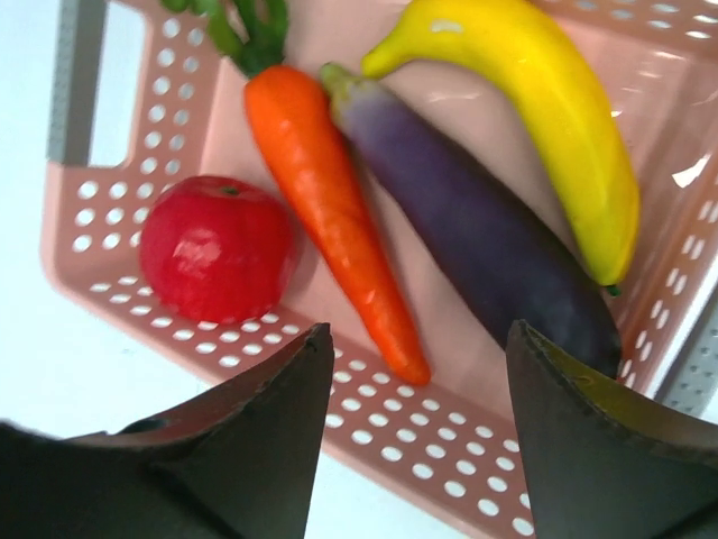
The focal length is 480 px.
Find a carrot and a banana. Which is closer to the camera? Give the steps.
Carrot: pixel (330, 212), depth ~ 22.4 cm
Banana: pixel (552, 124), depth ~ 19.1 cm
Compare the depths: 19.1 < 22.4
Answer: banana
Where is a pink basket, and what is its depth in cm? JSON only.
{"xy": [93, 258], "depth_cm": 26.4}
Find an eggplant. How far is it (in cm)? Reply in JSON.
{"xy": [475, 237], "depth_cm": 20.5}
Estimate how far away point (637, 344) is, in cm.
21.0
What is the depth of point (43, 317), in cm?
39.2
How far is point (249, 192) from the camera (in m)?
0.245
